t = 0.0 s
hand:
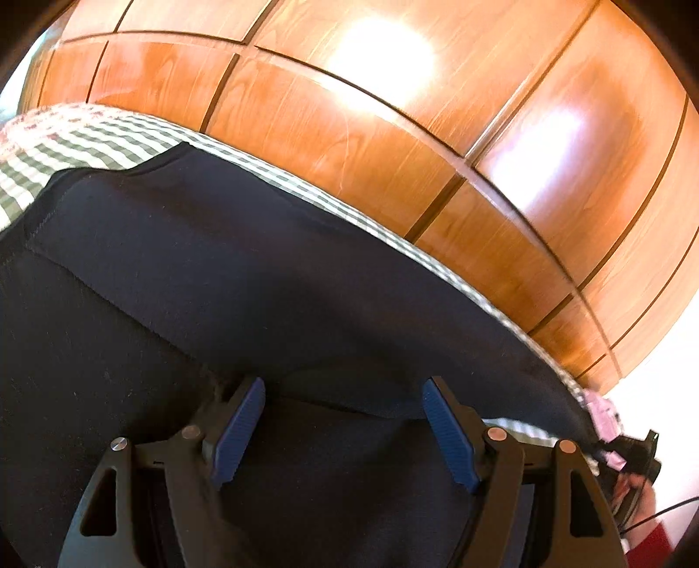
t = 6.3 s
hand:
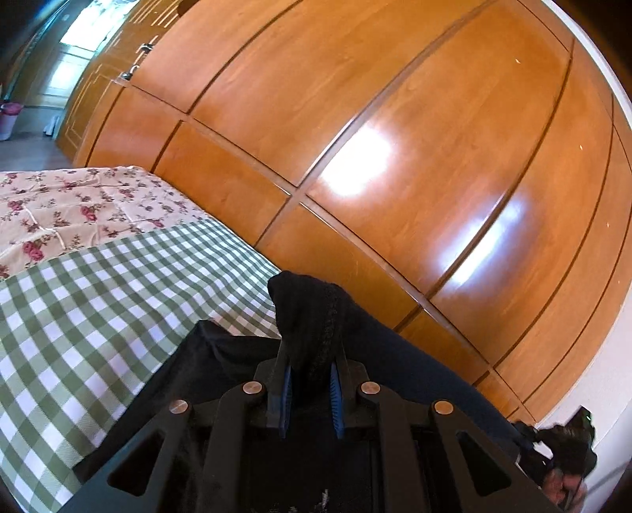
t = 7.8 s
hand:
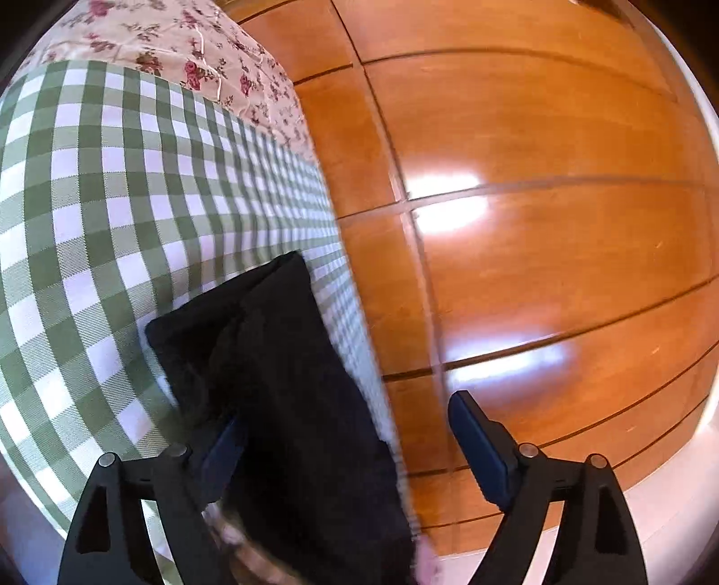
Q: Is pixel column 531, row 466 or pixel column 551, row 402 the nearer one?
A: pixel column 531, row 466
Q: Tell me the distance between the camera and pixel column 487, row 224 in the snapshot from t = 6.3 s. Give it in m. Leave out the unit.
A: 0.449
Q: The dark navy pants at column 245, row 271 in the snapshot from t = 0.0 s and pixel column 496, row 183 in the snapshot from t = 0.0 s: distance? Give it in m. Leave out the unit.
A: 0.370
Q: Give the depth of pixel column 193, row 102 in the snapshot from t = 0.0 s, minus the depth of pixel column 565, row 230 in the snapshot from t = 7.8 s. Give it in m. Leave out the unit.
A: -0.198
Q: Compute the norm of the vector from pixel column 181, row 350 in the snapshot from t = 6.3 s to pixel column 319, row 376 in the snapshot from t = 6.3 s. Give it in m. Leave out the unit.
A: 0.149
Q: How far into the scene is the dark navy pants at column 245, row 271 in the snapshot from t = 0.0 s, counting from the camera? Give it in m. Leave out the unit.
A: 0.138
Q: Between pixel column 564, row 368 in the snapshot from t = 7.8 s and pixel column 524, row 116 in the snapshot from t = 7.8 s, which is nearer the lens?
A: pixel column 524, row 116 in the snapshot from t = 7.8 s
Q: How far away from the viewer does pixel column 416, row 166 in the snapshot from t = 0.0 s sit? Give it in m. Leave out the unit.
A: 0.324
